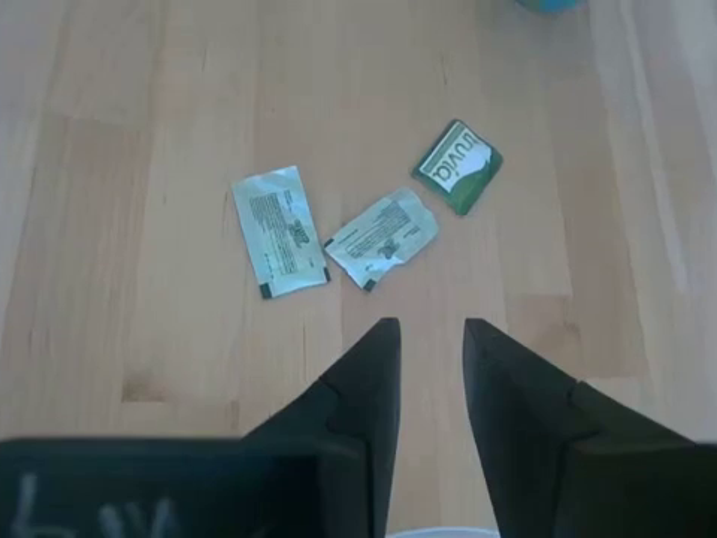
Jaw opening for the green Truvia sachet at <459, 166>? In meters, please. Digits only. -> 0.039
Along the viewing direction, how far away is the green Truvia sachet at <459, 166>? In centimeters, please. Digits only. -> 28.3
